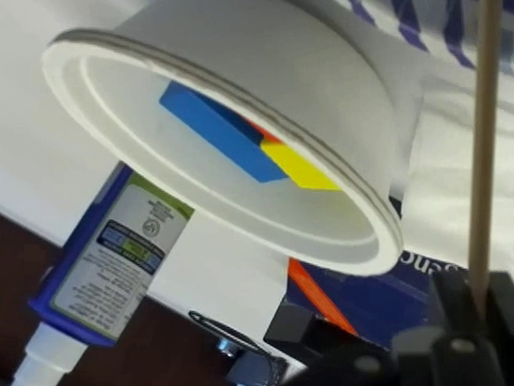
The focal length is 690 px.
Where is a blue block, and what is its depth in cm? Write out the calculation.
Pixel: (224, 140)
Opposite edges: (169, 85), (285, 177)
Apparent span = √((285 - 169)² + (177 - 85)²) = 148 px
Physical span ≈ 6.3 cm
Distance from the camera = focal length × physical span / apparent span = 690 × 6.3 / 148 = 29.4 cm
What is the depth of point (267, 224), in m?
0.34
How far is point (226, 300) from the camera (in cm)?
104.3
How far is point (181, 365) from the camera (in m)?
1.59
